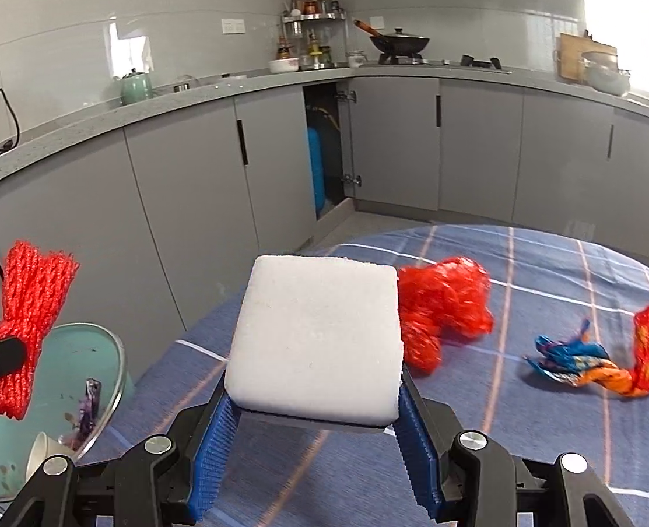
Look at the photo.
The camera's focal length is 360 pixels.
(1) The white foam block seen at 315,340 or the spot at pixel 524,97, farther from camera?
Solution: the spot at pixel 524,97
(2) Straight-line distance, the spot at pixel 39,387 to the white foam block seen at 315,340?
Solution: 41.1 cm
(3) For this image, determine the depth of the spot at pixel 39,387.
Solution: 31.1 cm
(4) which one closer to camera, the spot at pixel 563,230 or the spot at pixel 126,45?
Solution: the spot at pixel 126,45
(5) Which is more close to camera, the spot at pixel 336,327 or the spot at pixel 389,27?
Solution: the spot at pixel 336,327
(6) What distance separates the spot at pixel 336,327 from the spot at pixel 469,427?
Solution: 14.0 cm
